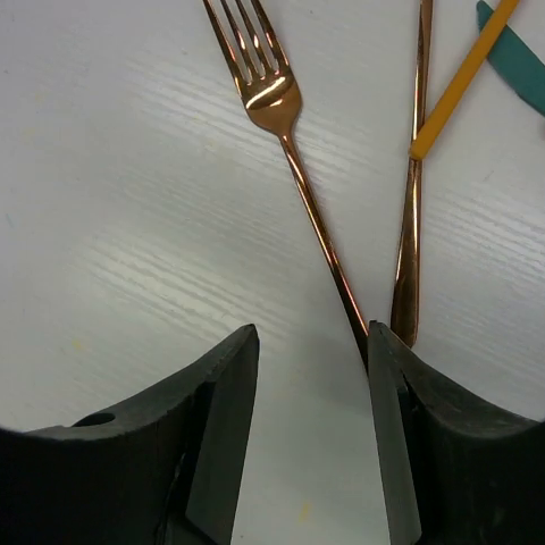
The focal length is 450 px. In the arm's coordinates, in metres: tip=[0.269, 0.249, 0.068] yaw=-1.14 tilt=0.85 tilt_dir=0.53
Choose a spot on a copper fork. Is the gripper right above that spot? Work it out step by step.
Copper fork: at (271, 100)
Going straight down, the gripper lands at: (326, 319)
Error right in the picture: about -0.021 m
Error up in the picture: about 0.089 m
Picture right, in the arm's axes = (cos(yaw), sin(yaw)) = (cos(-1.14), sin(-1.14)) = (0.418, -0.909)
Picture up, in the arm's axes = (-sin(yaw), cos(yaw)) = (0.909, 0.418)
Move = error right * picture right + error up * picture up = -0.021 * (0.418, -0.909) + 0.089 * (0.909, 0.418) = (0.072, 0.056) m
Target = tip + move = (0.269, 0.249) + (0.072, 0.056) = (0.341, 0.305) m
Distance to move = sqrt(0.072^2 + 0.056^2) = 0.091 m
Lined up (within 0.02 m)? 0.091 >= 0.02, so no
